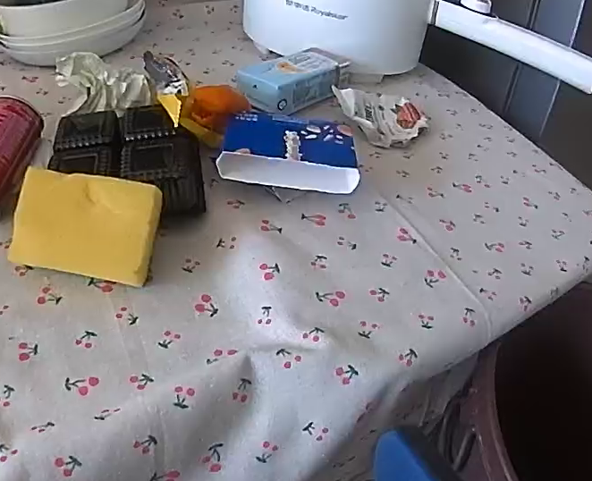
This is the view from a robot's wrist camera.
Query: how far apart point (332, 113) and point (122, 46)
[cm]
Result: 24.0
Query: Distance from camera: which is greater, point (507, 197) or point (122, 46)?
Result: point (122, 46)
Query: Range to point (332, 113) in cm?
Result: 51.6
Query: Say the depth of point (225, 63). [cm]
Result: 57.2
